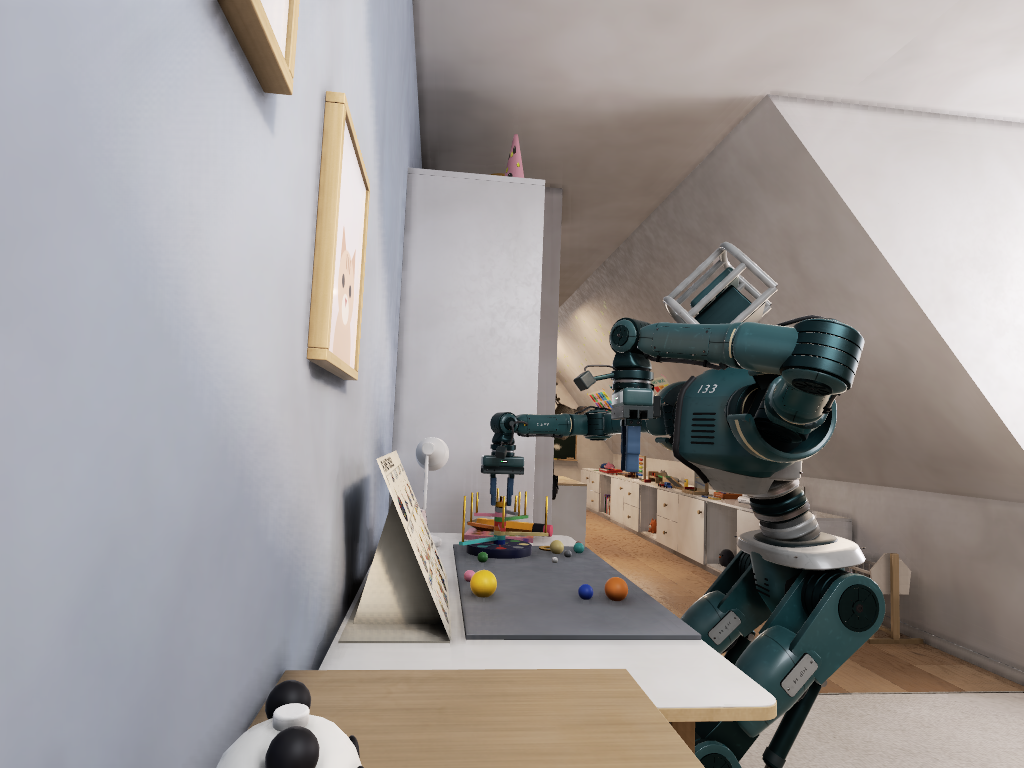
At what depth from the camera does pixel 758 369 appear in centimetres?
84.3

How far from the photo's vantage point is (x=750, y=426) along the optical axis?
3.465 ft

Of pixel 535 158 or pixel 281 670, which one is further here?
pixel 535 158

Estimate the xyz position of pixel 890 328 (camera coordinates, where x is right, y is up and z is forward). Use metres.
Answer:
(1.678, 0.246, 2.709)

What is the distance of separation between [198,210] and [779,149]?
9.030 ft

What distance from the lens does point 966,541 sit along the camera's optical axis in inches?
116.41

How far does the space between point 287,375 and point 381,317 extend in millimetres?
937

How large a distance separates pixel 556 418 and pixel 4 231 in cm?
154.0

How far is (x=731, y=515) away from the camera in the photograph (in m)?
4.737

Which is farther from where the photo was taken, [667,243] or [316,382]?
[667,243]

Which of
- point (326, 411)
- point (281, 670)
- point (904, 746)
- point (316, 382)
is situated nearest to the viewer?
point (281, 670)

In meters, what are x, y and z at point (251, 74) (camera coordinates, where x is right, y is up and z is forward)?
(-0.199, 0.236, 0.466)

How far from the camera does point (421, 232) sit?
7.112 ft

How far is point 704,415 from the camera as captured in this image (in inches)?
48.59

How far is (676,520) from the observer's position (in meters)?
5.255

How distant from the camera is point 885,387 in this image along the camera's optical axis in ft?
9.775

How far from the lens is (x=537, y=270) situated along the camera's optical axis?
7.245 ft

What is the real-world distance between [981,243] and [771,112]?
1.037 meters

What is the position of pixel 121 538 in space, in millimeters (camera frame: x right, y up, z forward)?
(-196, -77, 306)

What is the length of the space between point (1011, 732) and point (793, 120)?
2.418 metres

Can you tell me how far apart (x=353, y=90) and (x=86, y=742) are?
0.903 meters

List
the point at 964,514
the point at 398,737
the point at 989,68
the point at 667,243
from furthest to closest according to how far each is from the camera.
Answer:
the point at 667,243 → the point at 964,514 → the point at 989,68 → the point at 398,737

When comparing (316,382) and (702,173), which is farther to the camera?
(702,173)
